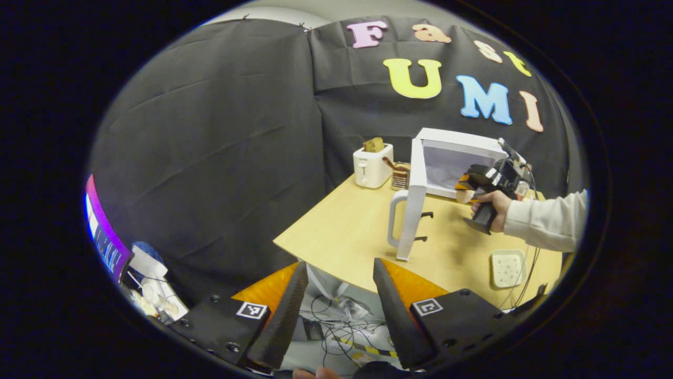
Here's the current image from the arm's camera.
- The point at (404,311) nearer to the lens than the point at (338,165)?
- Yes.
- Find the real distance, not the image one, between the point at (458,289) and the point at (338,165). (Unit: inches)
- 45.5 inches.
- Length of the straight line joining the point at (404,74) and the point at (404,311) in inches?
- 44.5 inches.
